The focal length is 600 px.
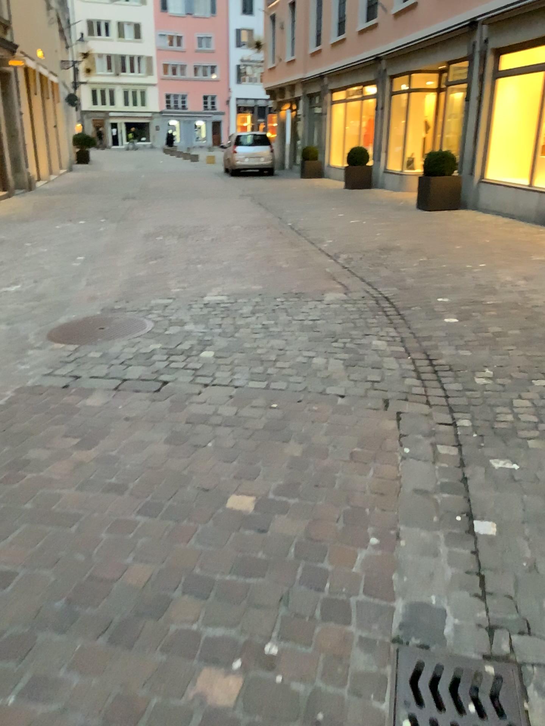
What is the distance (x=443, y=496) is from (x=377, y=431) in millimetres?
568

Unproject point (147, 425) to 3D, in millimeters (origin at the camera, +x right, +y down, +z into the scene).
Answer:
(-581, 331, 2834)

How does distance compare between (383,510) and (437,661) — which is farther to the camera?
(383,510)

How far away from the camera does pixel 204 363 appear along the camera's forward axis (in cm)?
365

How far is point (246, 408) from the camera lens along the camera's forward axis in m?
3.04

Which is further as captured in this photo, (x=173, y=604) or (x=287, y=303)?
(x=287, y=303)

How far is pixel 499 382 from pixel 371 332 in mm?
1116

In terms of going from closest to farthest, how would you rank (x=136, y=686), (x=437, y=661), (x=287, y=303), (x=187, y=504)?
(x=136, y=686) → (x=437, y=661) → (x=187, y=504) → (x=287, y=303)

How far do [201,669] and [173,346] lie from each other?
261 cm

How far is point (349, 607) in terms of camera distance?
1760 mm

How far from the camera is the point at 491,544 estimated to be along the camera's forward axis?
205cm

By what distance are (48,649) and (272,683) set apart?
0.59 m

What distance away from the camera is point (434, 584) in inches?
73.4

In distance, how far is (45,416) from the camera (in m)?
2.93

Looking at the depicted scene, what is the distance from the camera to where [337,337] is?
4.18 meters

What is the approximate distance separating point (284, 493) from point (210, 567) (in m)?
0.49

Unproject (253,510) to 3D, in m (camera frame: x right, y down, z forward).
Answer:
(-0.07, 0.56, 2.19)

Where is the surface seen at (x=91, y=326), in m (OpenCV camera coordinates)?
(-1.31, -0.21, 4.36)

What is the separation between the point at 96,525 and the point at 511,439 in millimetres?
1830

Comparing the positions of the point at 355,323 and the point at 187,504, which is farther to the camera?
the point at 355,323

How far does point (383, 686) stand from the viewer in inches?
59.9

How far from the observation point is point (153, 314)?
15.1 ft

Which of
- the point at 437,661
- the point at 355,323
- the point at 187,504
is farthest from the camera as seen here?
the point at 355,323
